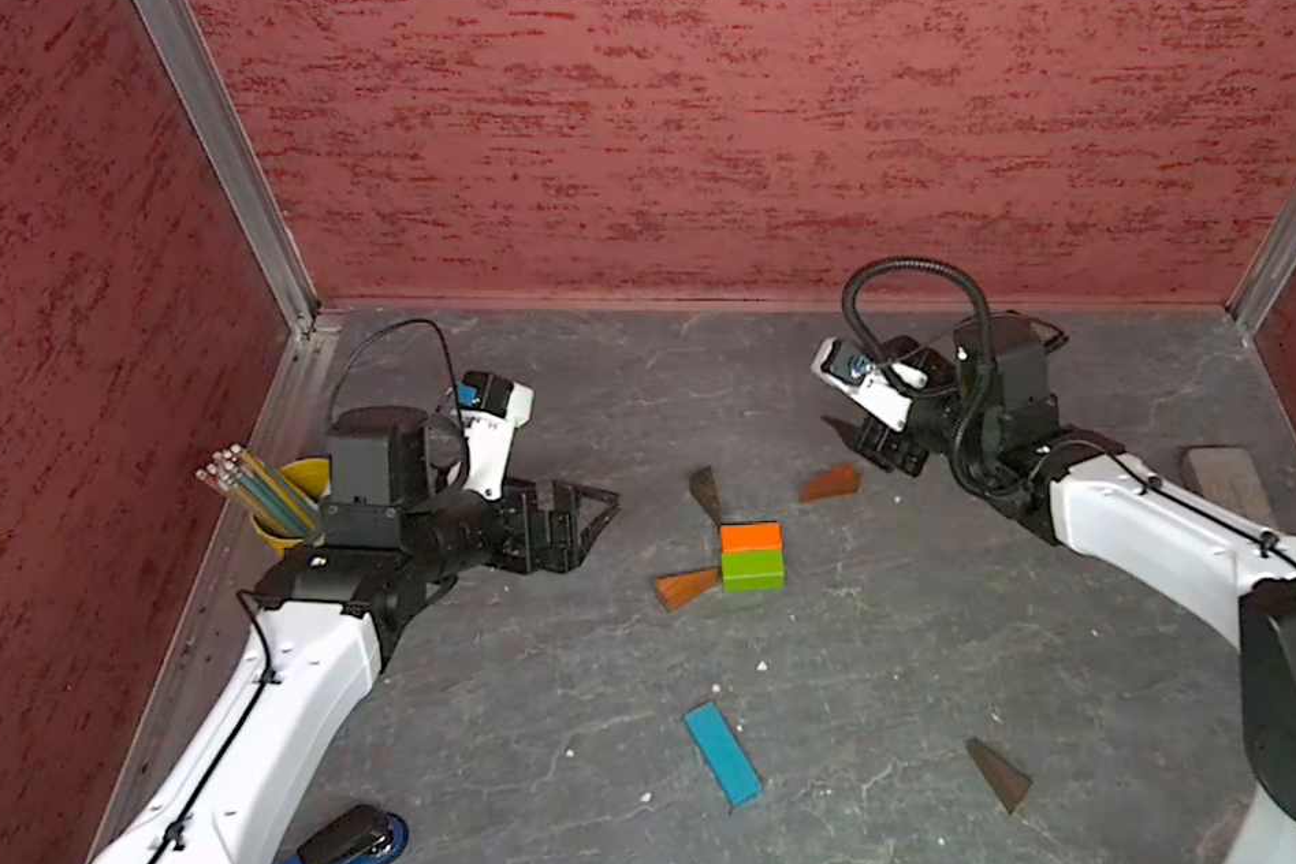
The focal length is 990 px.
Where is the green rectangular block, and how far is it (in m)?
(740, 570), 0.968 m
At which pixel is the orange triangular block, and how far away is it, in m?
(676, 591), 0.960 m
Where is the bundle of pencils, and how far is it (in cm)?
(271, 492), 89.2 cm
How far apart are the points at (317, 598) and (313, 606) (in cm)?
0.7
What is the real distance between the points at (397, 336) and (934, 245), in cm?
65.8
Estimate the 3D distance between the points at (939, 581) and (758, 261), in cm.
44.2
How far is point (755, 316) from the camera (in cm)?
123.6
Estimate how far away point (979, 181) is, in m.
1.11
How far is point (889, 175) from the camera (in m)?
1.10
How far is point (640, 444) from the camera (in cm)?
110.4
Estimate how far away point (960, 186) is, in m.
1.12
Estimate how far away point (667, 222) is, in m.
1.16
